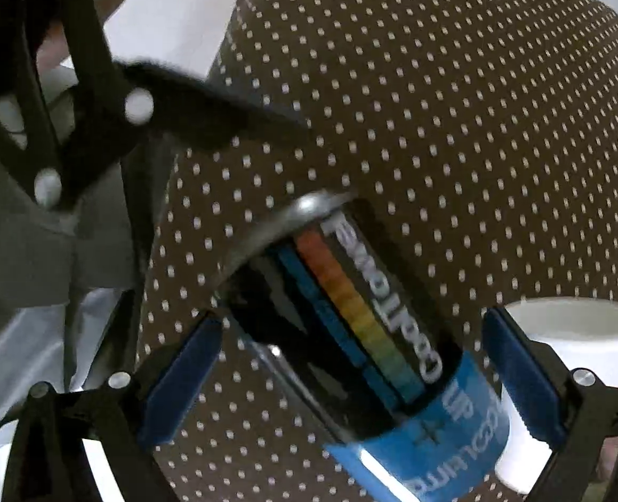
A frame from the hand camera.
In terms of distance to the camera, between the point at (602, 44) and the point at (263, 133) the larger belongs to the point at (602, 44).
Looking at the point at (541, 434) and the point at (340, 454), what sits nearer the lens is the point at (541, 434).
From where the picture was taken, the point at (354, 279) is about 3 in away.
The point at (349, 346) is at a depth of 3 in.
